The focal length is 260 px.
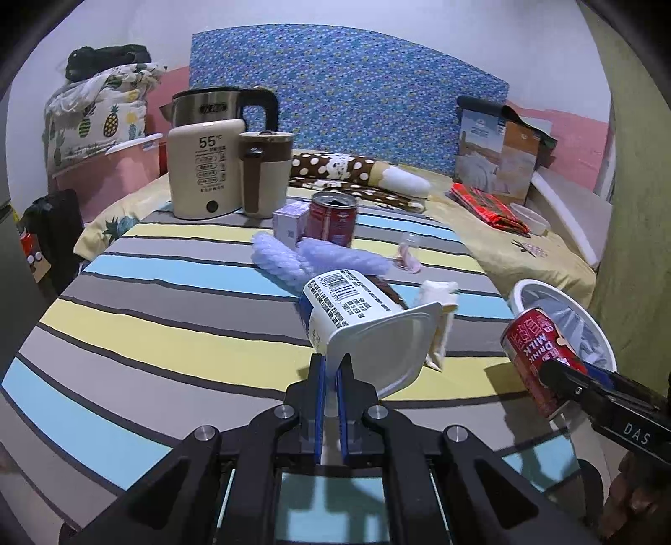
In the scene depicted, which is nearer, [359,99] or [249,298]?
[249,298]

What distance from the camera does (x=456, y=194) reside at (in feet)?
3.20

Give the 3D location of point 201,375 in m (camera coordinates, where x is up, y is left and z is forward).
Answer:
(-0.061, 0.098, 0.167)

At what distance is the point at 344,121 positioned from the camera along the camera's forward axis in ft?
3.96

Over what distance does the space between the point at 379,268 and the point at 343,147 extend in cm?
132.3

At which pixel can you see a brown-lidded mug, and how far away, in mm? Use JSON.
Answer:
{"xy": [264, 172], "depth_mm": 335}

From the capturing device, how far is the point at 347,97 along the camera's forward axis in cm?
111.9

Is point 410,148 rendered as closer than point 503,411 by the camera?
No

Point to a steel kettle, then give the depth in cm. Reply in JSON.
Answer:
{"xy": [222, 107], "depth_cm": 29.0}

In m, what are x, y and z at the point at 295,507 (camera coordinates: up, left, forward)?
(-0.121, 0.021, 0.107)

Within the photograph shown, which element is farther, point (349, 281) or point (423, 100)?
point (423, 100)

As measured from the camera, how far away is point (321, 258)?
0.20 m

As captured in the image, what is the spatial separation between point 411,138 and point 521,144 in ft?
2.13

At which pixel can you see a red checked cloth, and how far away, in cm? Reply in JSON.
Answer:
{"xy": [487, 206], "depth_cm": 87.0}

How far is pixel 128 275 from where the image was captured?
239 mm

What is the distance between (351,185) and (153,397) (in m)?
0.78

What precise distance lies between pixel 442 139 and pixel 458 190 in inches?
23.21

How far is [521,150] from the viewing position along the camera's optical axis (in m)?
0.90

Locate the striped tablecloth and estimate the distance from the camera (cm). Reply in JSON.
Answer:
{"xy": [168, 302], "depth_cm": 21.9}

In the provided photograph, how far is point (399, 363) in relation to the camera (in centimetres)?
12.5

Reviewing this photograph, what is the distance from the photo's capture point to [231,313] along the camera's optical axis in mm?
222

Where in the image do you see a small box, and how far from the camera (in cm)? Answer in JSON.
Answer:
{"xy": [289, 220], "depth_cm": 28.7}

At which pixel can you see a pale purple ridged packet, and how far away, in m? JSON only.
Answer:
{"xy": [289, 256], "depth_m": 0.255}
